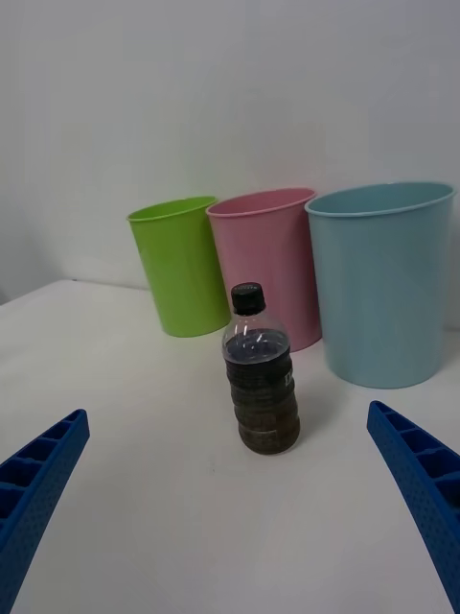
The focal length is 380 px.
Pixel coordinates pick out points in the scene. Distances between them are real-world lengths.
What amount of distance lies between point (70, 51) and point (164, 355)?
0.640 meters

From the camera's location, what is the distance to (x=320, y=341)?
1.948 ft

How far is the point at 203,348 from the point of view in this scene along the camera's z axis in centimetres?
63.8

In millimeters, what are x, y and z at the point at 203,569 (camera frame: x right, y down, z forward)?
(-18, 214, 308)

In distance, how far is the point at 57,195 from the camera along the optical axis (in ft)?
3.302

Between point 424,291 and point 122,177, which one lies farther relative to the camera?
point 122,177

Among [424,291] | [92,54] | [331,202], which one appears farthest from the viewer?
[92,54]

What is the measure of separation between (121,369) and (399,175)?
51.2cm

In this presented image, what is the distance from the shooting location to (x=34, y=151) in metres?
0.977

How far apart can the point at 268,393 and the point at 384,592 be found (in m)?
0.174

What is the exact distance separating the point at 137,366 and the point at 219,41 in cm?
52.6

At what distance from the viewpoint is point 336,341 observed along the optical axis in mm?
479

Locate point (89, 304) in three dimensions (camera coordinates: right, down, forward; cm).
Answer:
(-34.0, -1.3, 94.0)

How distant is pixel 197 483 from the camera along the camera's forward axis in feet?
1.274

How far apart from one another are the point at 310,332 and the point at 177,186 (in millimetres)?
399

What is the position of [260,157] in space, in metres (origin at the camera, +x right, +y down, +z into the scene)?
(0.056, -0.251, 0.621)

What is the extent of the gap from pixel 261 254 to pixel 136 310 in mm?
426

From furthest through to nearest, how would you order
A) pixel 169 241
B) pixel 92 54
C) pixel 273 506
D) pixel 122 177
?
1. pixel 122 177
2. pixel 92 54
3. pixel 169 241
4. pixel 273 506

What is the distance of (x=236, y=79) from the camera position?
1.910 feet

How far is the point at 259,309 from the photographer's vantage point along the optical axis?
13.91 inches

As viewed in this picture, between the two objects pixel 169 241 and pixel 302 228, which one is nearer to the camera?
pixel 302 228

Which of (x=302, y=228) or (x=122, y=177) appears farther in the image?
(x=122, y=177)

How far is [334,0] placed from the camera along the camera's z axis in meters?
0.465
